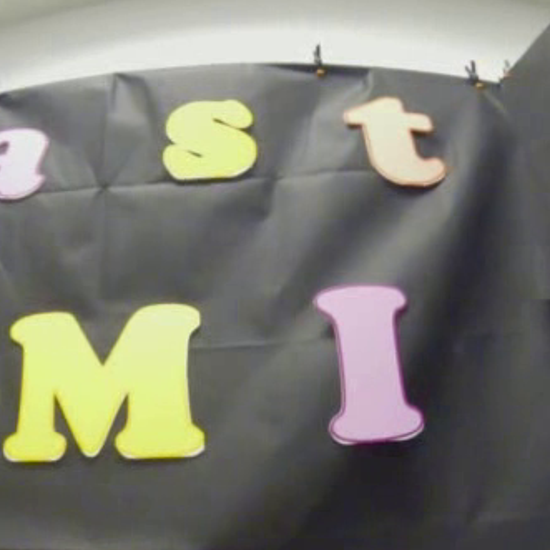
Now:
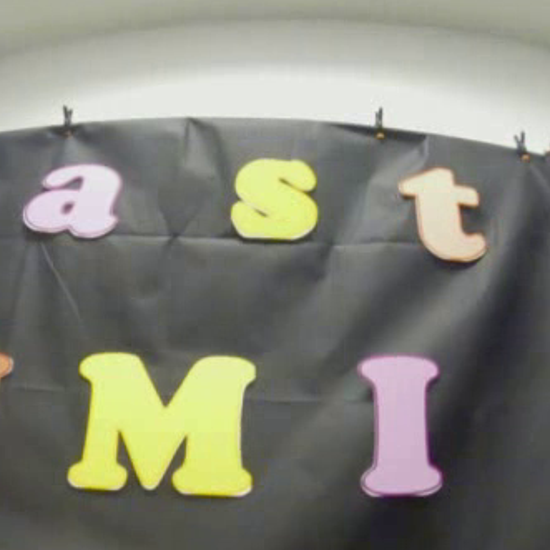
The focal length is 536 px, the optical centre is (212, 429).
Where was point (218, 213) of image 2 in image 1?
[150, 159]
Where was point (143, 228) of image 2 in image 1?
[71, 183]
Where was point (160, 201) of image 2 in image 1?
[88, 155]
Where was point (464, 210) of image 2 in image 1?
[417, 135]
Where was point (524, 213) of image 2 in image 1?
[484, 137]
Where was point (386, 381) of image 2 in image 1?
[347, 314]
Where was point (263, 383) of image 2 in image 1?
[209, 328]
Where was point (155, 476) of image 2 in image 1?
[96, 441]
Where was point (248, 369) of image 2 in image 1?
[191, 315]
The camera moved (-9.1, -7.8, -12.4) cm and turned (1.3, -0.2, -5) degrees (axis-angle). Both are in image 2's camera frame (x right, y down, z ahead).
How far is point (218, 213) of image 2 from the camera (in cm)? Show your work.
Same point in image 1: (150, 159)
Lens distortion: too large to triangulate
Depth ≈ 116.9 cm
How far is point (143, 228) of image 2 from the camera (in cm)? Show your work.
Same point in image 1: (71, 183)
Lens distortion: too large to triangulate
Depth ≈ 117.3 cm
